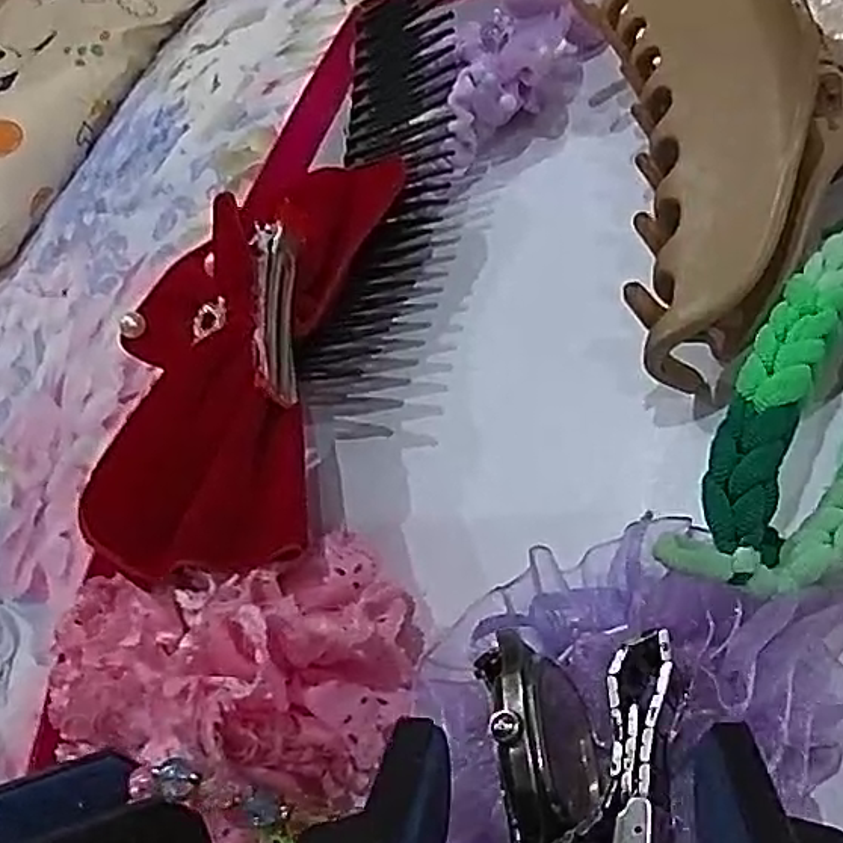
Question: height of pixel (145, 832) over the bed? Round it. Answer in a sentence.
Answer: Its height is 5 cm.

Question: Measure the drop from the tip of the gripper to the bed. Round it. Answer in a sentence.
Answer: The tips are 4 cm up.

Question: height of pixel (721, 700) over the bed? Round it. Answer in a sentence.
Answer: Its height is 3 cm.

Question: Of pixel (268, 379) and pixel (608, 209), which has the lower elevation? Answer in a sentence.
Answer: Pixel (608, 209) is lower.

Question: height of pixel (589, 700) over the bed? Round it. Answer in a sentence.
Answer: Its height is 3 cm.

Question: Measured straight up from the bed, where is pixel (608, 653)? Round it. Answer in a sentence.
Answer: It's 3 cm up.

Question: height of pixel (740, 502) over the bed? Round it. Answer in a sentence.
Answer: Its height is 3 cm.

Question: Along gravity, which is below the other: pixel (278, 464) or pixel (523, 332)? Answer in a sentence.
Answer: Pixel (523, 332) is lower.

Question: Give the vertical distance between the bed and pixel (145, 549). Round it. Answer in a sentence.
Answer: Its height is 5 cm.

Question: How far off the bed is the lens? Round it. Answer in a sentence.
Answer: The camera is at 15 cm.

